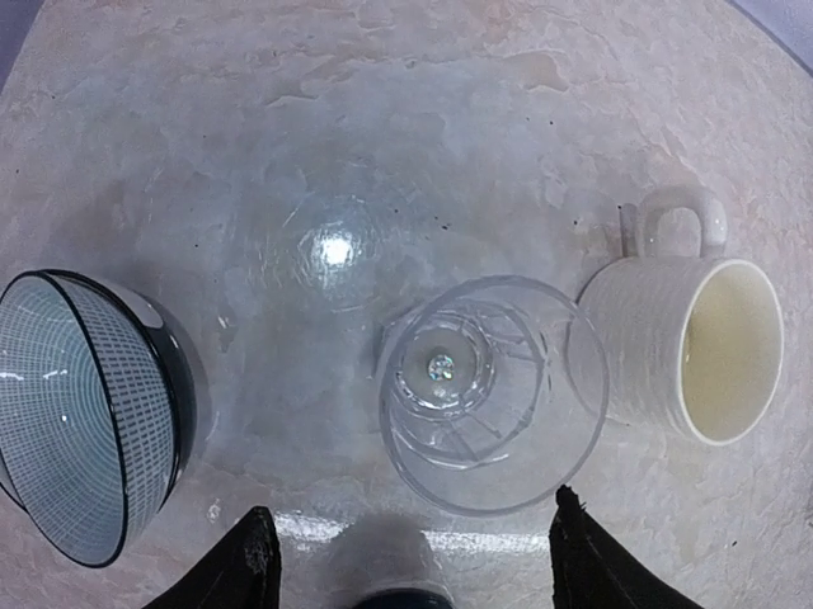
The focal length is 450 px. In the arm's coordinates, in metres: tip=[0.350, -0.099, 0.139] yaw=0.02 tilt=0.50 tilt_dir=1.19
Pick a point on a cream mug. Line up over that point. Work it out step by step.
Cream mug: pixel (724, 301)
Where the gripper would land: (357, 408)
Error right in the image ≈ 0.197 m
Error up in the image ≈ 0.050 m
Image right, in the arm's axes = (cos(yaw), sin(yaw)) = (cos(0.02), sin(0.02)) = (1.000, 0.020)
Image up, in the arm's axes = (-sin(yaw), cos(yaw)) = (-0.020, 1.000)
Move = error right × image right + error up × image up = 0.197 × (1.000, 0.020) + 0.050 × (-0.020, 1.000) = (0.196, 0.054) m
Goal = tip + move = (0.350, -0.099) + (0.196, 0.054) = (0.546, -0.045) m
Distance to move = √(0.196² + 0.054²) = 0.203 m
Lined up to begin with (within 0.02 m)? 0.203 ≥ 0.02, so no
